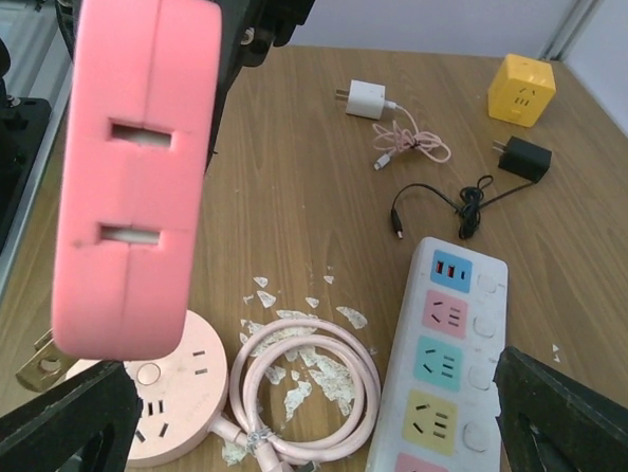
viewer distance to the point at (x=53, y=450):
0.066 m
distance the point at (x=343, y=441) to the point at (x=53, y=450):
0.239 m
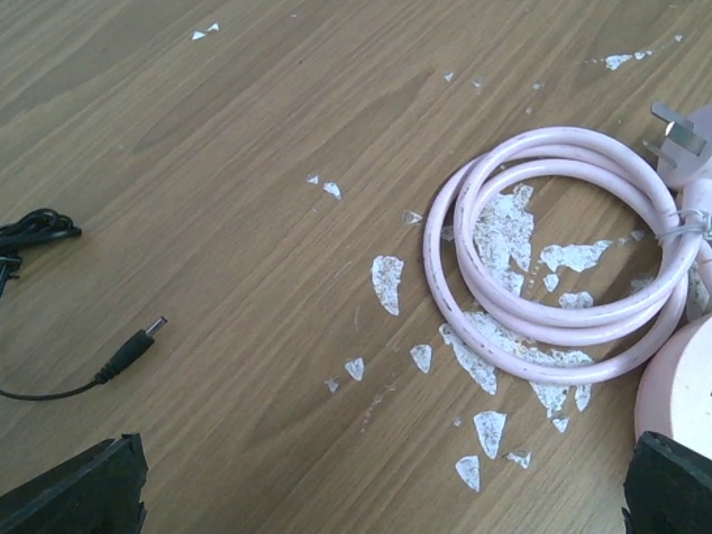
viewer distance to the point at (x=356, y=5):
0.280 m
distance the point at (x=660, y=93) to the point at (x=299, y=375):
0.215 m
